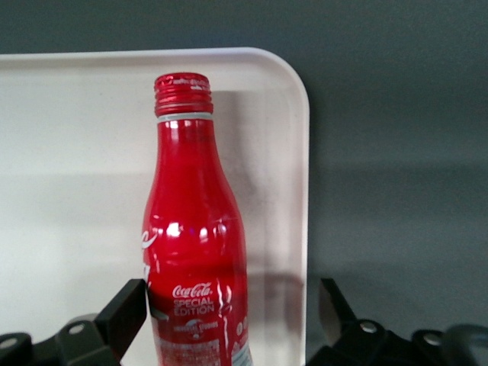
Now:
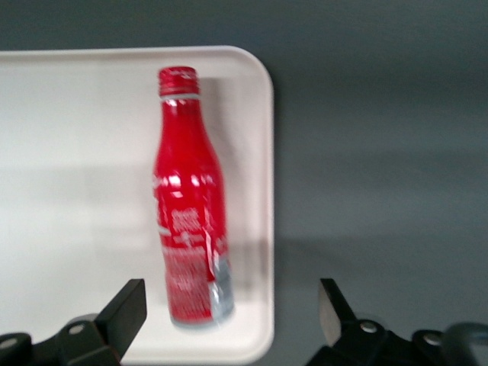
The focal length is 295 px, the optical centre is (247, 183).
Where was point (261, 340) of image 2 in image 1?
out of view
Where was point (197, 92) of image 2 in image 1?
[209, 110]
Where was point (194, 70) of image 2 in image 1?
[205, 78]
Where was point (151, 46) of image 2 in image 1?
[148, 49]
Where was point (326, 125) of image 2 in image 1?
[380, 155]
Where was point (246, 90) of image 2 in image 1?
[273, 108]
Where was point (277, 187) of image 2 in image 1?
[312, 236]
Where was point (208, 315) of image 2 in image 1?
out of view
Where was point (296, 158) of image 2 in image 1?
[338, 198]
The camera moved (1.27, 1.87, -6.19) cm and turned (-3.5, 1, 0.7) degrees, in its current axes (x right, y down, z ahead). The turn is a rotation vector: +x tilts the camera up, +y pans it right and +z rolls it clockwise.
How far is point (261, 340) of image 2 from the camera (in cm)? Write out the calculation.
Match in image 1: out of view, so can't triangulate
Depth by eye ≈ 26.8 cm
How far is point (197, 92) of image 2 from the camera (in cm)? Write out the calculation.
Match in image 1: (209, 110)
Lens distortion: small
Corrected for the turn = (209, 110) rotated by (3.5, -1, -0.7) degrees = (202, 91)
Shift in x = 202 − 197 = 5 px, too small to triangulate
Depth by eye ≈ 20.3 cm
